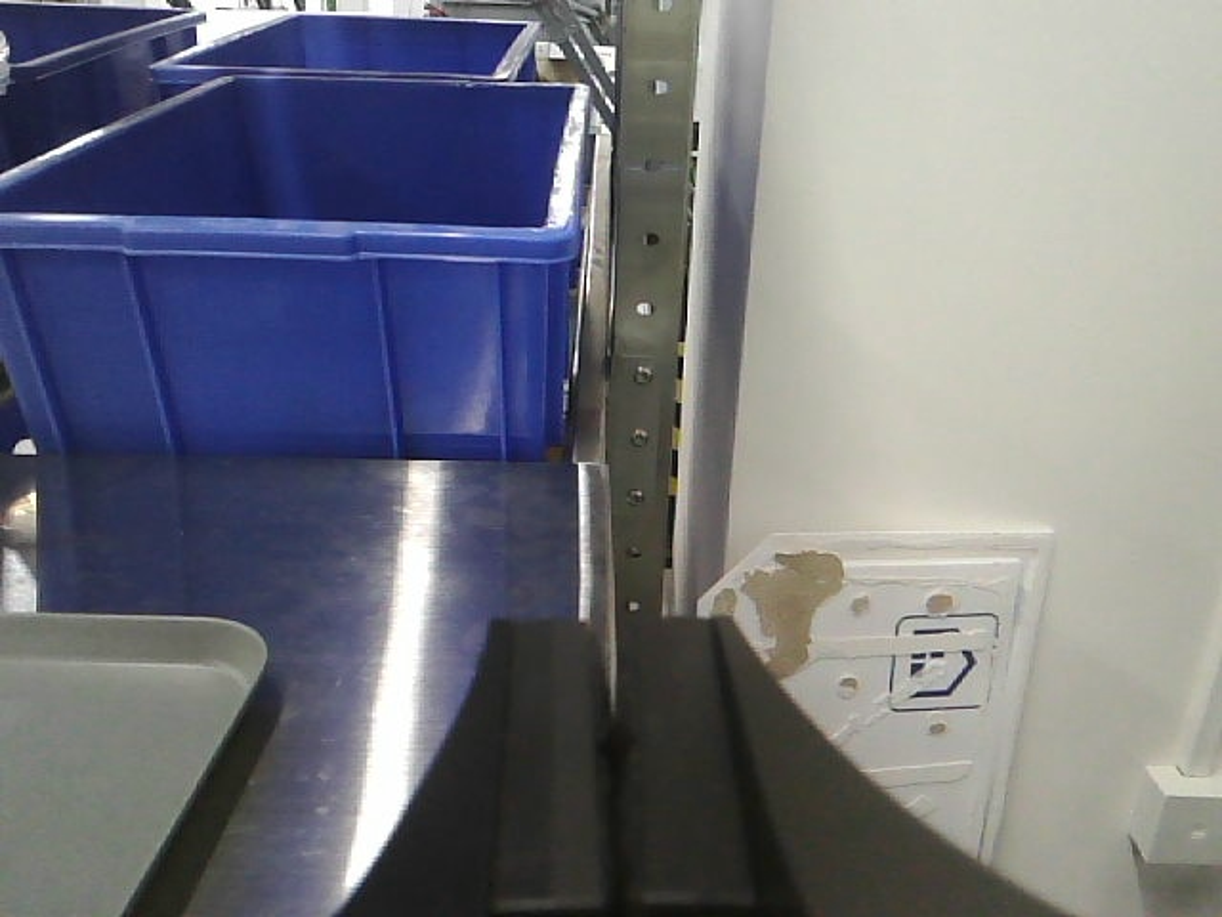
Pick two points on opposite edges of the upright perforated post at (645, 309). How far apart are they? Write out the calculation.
Real size ≈ 5.4 cm
Endpoints: (611, 308), (684, 311)
Size in pixels = √((684 - 611)² + (311 - 308)²) = 73 px
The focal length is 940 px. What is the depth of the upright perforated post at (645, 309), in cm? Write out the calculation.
Distance from the camera = focal length · real size / size in pixels = 940 · 5.4 / 73 = 69.5 cm
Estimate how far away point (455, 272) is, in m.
0.52
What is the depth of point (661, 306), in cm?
67.3
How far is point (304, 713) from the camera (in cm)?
35.2
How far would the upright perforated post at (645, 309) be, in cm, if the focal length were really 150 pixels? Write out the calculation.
Distance from the camera = focal length · real size / size in pixels = 150 · 5.4 / 73 = 11.1 cm
